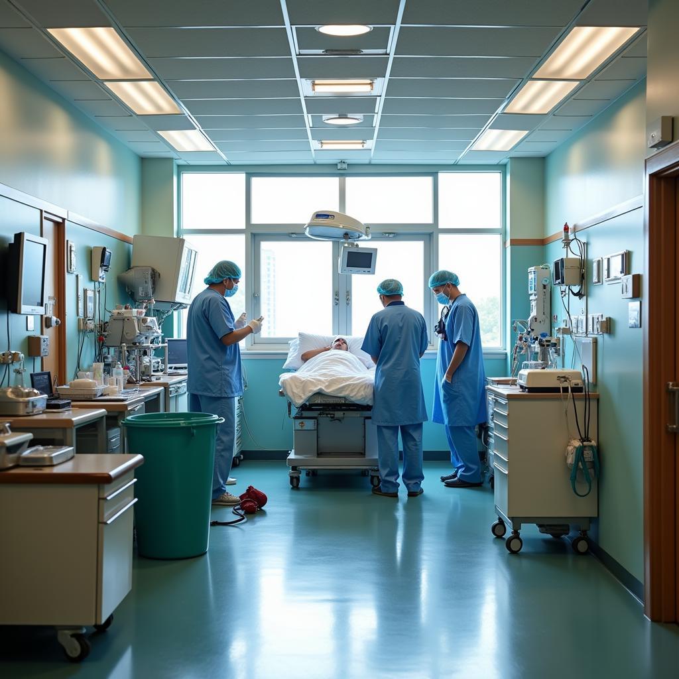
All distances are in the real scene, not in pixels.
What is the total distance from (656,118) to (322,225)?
129 inches

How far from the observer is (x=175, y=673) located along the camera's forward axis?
263 cm

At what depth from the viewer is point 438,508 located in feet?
17.0

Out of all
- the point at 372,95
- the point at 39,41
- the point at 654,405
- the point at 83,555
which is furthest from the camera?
the point at 372,95

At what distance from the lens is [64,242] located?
4812 mm

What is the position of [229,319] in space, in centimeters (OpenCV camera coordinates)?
(-80, -14, 503)

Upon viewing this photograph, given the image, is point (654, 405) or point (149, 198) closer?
point (654, 405)

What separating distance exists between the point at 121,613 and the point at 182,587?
38cm

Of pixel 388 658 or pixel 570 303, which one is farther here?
pixel 570 303

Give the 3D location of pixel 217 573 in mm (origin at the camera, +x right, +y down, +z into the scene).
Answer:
(-656, 1257, 3715)

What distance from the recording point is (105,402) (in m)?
4.14

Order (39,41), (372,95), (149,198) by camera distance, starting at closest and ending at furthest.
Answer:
(39,41), (372,95), (149,198)

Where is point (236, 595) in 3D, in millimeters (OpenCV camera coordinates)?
(-508, 1262, 3410)

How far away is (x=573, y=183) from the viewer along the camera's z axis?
18.2 feet

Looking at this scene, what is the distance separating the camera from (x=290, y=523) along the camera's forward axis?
4723mm

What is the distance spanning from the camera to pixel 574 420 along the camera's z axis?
13.9 feet

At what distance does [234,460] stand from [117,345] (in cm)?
200

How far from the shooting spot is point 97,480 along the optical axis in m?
2.67

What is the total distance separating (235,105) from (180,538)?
3095 mm

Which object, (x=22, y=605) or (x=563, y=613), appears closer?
(x=22, y=605)

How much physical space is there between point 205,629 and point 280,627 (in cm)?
33

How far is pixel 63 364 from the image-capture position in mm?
4805

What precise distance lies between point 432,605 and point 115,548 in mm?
1492
